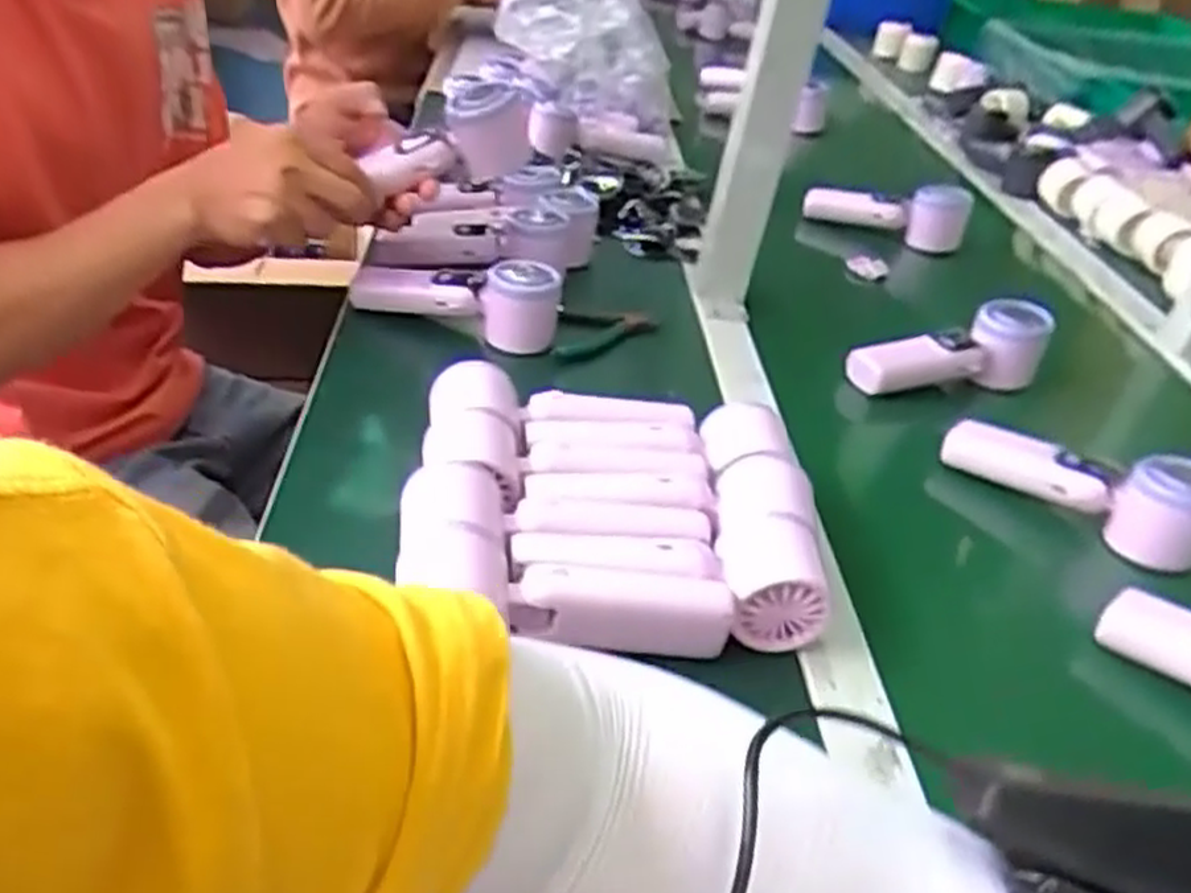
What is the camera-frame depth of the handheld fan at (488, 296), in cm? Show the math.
Edges: (358, 273), (559, 315)
True size parallel to the image plane ~ 16.5 cm
Size in the image = sqrt((559 - 358)**2 + (315 - 273)**2) = 205 px
Focal length ~ 950 px
Depth = focal length * true size / size in the image = 950 * 16.5 / 205 = 76.5 cm
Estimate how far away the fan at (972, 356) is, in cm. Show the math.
Edges: (850, 352), (1048, 345)
True size parallel to the image plane ~ 16.0 cm
Size in the image = sqrt((1048 - 850)**2 + (352 - 345)**2) = 198 px
Depth = focal length * true size / size in the image = 950 * 16.0 / 198 = 76.8 cm
